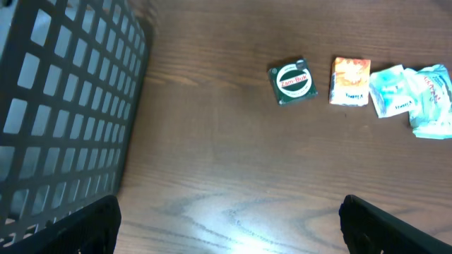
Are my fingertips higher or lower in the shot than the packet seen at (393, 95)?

lower

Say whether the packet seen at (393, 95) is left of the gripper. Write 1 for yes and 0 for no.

0

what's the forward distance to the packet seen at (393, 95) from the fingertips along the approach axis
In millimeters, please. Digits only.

267

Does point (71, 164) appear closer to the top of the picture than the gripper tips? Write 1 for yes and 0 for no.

1

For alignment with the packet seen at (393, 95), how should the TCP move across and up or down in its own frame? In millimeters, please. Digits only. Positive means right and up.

[255, -38]

